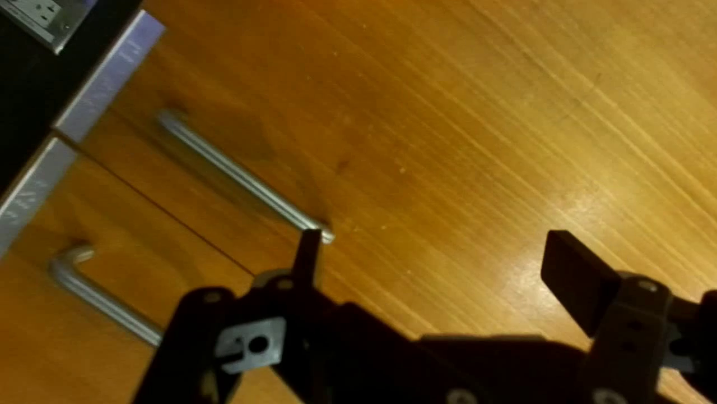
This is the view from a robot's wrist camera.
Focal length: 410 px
the metal bar handle near <241, 177> ↔ the wooden cabinet door near <448, 141> distance: 11 cm.
the metal bar handle near <241, 177> distance from lens: 22 cm.
distance the point at <140, 64> to the point at <356, 129>: 12 cm.
the wooden cabinet door near <448, 141> depth estimate: 22 cm.
distance camera to the point at <356, 129>: 22 cm.
the point at <525, 284> range from camera: 23 cm.
lens-to-point at <102, 82> distance: 21 cm.
